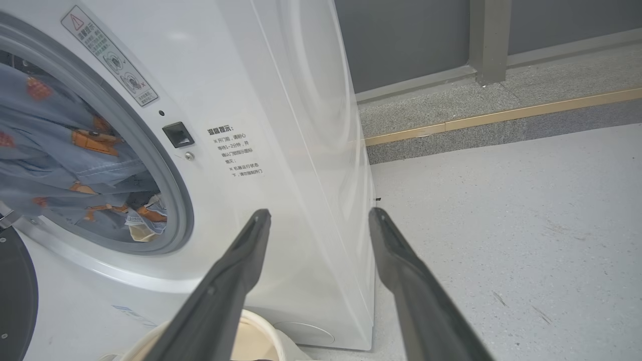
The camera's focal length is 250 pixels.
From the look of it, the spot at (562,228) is 53.0 cm from the camera.
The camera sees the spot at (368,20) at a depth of 84.4 cm.
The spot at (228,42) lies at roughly 15.6 cm from the camera.
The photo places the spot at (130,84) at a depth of 20.2 cm.
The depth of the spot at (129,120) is 22.4 cm.
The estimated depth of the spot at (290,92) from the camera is 22.0 cm.
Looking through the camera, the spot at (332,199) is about 30.5 cm away.
